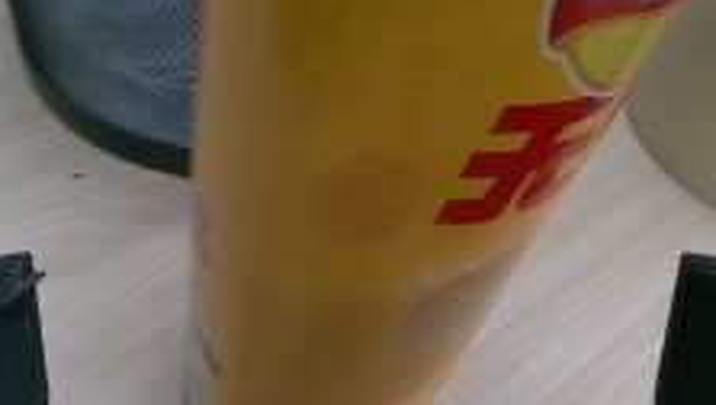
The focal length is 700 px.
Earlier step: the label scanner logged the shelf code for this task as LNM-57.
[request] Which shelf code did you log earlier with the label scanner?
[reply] The shelf code logged was LNM-57.
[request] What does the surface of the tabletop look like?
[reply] It is pale with a streaky, wood-like grain.
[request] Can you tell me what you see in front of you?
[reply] A yellow cylindrical container with red lettering stands between your dark gripper fingers on a pale wood-grain table, with a dark mesh object and a beige object behind it.
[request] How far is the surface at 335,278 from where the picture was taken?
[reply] About 11.7 cm.
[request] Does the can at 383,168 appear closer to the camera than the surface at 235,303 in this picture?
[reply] Yes.
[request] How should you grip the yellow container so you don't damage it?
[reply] Close your fingers gently and evenly on its sides, keeping it upright and not squeezing hard enough to dent it.
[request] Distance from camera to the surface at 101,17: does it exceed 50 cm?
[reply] No.
